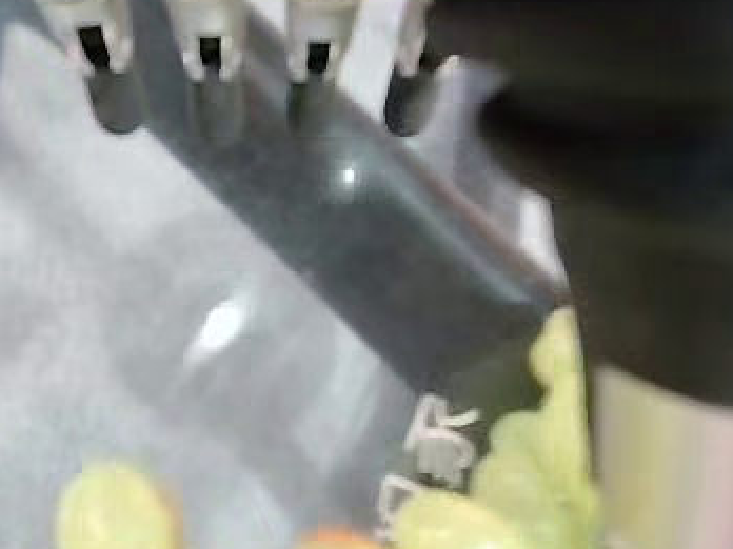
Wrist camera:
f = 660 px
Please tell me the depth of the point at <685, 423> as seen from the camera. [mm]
70 mm
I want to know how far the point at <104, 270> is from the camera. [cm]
58.4 cm
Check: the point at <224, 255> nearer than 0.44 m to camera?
no
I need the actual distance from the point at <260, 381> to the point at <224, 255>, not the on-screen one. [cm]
13.2 cm
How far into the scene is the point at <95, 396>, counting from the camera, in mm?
536 mm
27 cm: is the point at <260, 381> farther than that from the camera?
yes
